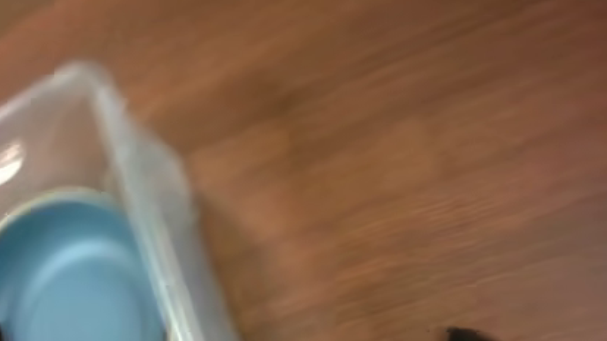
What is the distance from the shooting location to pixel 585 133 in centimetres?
35.2

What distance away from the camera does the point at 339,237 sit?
367 mm

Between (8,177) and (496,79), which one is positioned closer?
(8,177)

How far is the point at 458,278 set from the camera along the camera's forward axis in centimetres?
34.6

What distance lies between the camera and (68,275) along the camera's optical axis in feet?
1.182

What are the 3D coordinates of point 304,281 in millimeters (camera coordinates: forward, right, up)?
(364, -1, -85)

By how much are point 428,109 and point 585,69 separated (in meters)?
0.106

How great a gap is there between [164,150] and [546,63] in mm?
302

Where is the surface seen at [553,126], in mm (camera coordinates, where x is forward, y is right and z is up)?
(357, 172, 31)

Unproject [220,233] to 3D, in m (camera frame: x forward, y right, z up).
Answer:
(0.385, -0.069, -0.052)

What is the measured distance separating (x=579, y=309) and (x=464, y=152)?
0.406ft

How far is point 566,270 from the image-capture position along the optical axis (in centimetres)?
33.6

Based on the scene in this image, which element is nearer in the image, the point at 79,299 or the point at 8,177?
the point at 8,177

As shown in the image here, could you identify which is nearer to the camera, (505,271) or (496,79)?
(505,271)

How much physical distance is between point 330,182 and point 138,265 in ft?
0.531

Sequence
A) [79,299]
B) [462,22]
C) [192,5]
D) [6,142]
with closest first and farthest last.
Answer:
[6,142] < [79,299] < [462,22] < [192,5]

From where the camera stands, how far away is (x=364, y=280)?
1.172ft

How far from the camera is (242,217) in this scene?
0.385 metres

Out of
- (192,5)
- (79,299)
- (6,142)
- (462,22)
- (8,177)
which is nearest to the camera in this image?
(6,142)

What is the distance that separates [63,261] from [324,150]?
22.9cm

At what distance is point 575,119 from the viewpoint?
14.00 inches

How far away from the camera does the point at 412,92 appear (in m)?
0.380

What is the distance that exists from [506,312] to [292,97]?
22.1 centimetres
